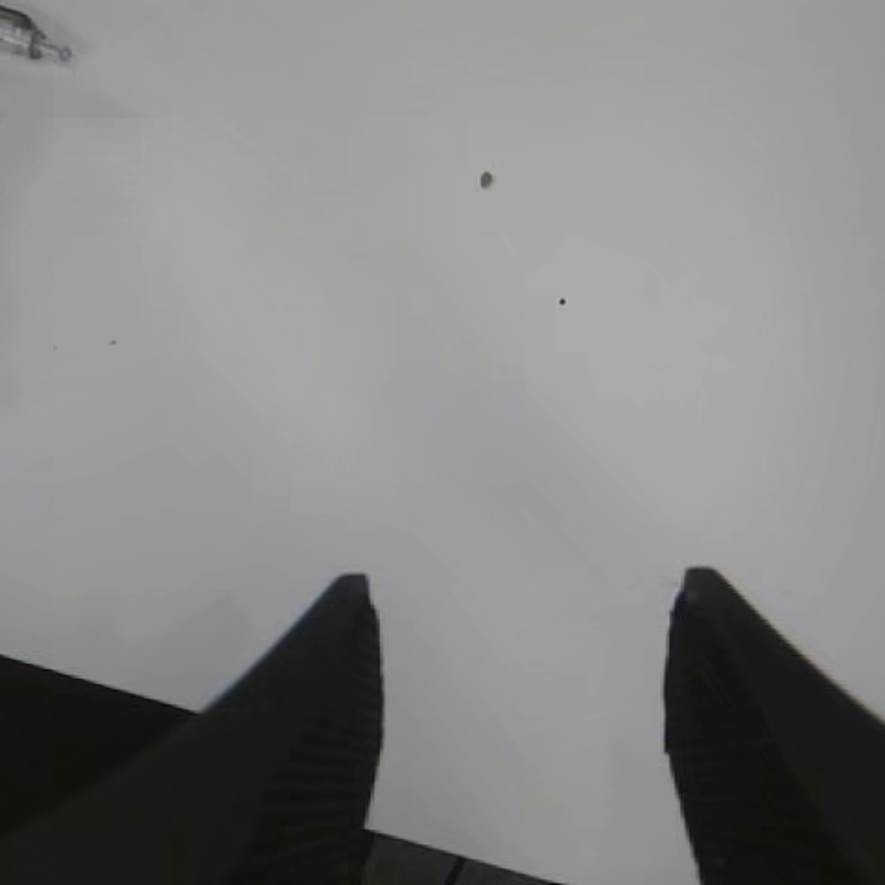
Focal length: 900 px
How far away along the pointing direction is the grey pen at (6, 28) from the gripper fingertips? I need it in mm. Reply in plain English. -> The gripper's remaining advance to be level with the grey pen at (6, 28) is 282 mm.
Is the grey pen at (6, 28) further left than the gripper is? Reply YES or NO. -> YES
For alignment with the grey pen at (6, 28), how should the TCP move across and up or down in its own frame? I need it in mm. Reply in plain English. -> Aligning the claw with the grey pen at (6, 28) in the gripper's own frame takes 190 mm left and 61 mm up.
